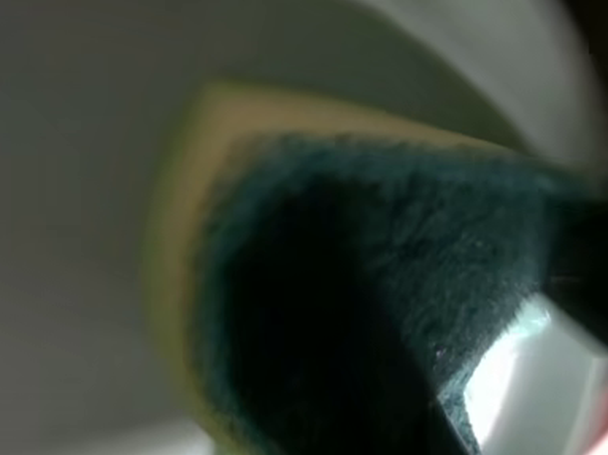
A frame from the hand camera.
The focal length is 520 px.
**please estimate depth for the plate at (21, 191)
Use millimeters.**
74 mm.

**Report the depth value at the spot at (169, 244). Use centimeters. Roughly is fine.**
8 cm.

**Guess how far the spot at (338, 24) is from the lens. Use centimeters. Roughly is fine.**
8 cm.

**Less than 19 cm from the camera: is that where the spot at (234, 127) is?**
Yes.

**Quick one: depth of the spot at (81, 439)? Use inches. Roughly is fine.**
3 in.

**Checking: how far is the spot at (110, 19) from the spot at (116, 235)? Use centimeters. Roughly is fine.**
3 cm.

